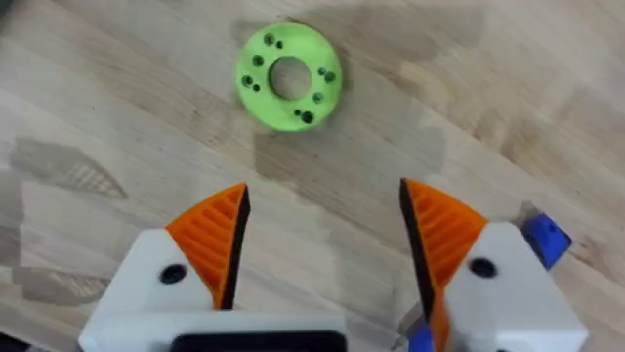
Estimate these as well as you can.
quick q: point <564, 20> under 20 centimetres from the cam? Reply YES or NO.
NO.
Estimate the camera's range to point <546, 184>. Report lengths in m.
0.360
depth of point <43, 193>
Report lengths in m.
0.345
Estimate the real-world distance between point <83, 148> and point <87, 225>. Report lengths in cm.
8.1
